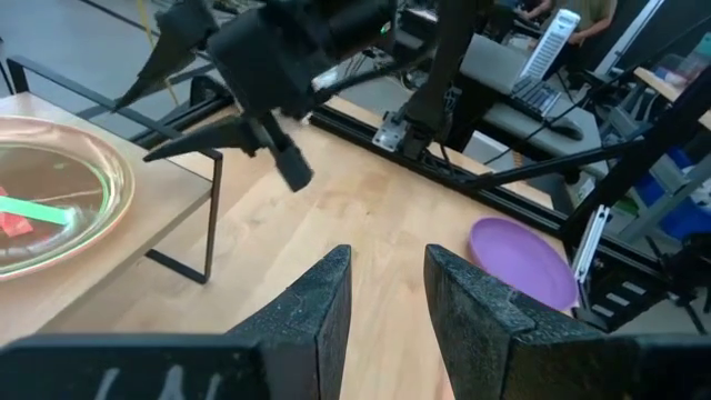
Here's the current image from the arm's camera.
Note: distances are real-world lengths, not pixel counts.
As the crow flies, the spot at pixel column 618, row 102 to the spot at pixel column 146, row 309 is 413 centimetres.
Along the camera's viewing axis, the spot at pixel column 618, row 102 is 335 centimetres out.
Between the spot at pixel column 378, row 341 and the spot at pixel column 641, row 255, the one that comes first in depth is the spot at pixel column 378, row 341.
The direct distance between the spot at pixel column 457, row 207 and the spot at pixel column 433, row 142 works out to 20 centimetres.
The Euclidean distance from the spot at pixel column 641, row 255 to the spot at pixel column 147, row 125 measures 93 centimetres.
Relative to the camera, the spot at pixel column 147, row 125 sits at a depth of 30 centimetres.
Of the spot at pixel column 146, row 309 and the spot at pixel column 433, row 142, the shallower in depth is the spot at pixel column 146, row 309.
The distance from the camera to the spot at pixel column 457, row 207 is 70 centimetres.
